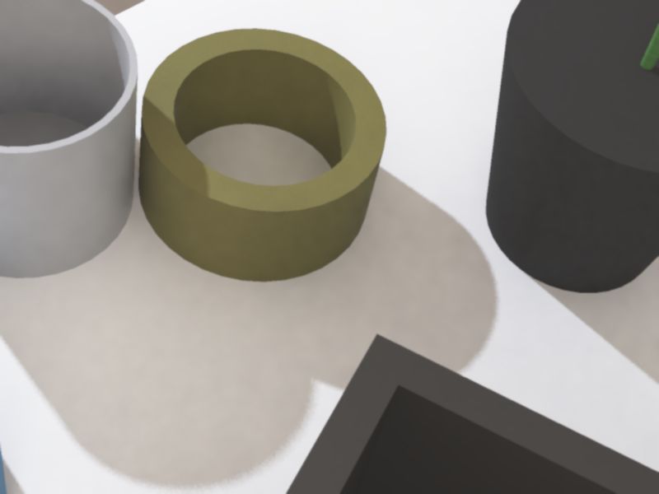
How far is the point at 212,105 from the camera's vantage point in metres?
0.57

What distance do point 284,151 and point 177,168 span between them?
88mm

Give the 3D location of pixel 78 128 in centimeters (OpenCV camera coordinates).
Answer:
(-11.1, -5.3, 56.4)

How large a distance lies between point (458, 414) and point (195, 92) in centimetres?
23.5

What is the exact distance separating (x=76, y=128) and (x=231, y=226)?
4.11 inches

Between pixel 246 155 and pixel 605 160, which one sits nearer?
pixel 605 160

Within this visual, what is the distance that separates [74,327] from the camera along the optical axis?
507 millimetres

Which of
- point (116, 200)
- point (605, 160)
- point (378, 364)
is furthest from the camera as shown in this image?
point (116, 200)

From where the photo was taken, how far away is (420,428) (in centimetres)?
38.3

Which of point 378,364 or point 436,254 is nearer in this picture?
point 378,364

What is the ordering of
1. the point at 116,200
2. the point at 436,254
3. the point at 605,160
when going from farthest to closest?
the point at 436,254, the point at 116,200, the point at 605,160

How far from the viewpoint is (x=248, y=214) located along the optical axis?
497 mm

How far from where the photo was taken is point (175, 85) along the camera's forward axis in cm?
52.8

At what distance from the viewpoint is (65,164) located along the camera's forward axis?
0.47 metres

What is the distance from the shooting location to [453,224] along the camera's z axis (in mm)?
568

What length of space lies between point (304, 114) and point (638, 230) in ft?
0.52

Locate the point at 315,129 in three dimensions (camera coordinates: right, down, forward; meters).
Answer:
(-0.006, -0.053, 0.574)

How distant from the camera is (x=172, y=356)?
1.659ft

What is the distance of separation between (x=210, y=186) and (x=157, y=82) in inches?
2.30

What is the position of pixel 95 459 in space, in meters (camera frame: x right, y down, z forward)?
(-0.087, 0.079, 0.474)

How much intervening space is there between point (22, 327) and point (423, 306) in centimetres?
16.6

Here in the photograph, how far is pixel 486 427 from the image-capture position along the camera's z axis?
0.37 meters

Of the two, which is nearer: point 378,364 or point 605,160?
point 378,364
